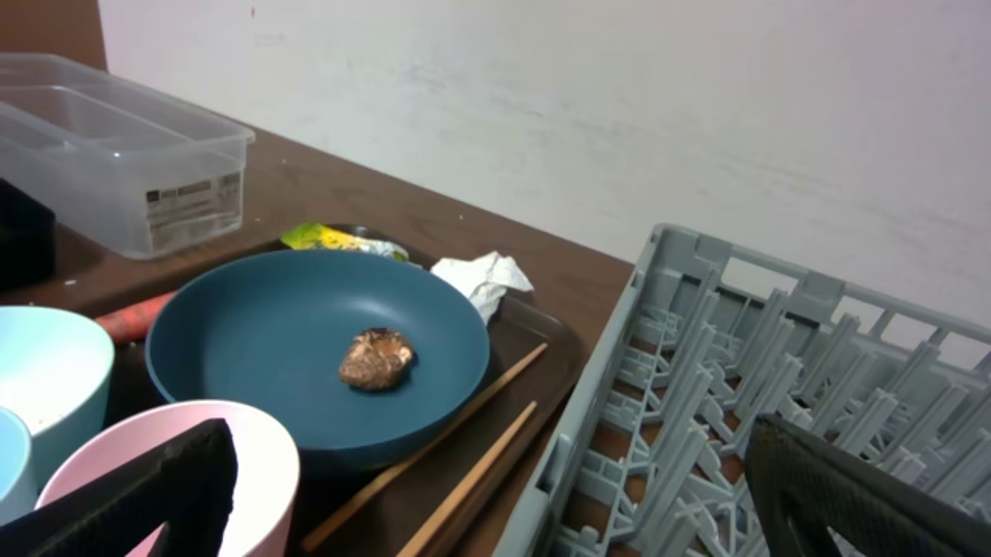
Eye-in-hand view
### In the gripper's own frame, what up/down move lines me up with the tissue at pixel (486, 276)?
121 mm down

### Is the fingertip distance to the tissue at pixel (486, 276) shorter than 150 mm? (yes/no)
No

